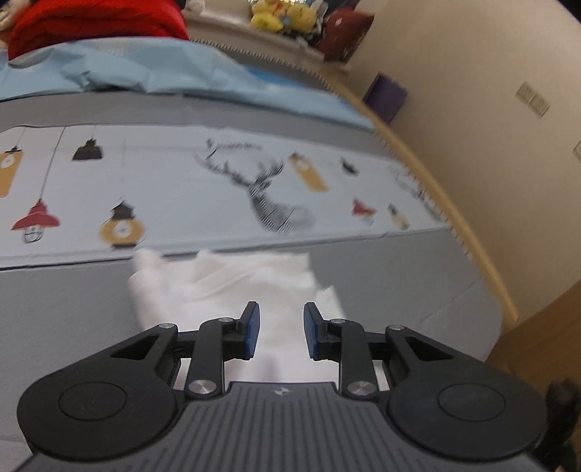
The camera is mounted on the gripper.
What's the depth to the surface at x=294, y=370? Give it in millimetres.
roughly 265 millimetres
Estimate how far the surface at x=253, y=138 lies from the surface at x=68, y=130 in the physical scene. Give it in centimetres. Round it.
roughly 40 centimetres
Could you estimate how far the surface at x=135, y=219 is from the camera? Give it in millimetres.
roughly 321 millimetres
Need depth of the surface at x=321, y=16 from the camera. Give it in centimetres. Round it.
roughly 125 centimetres
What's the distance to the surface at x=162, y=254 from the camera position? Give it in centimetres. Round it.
roughly 31 centimetres
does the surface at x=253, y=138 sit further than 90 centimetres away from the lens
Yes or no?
no
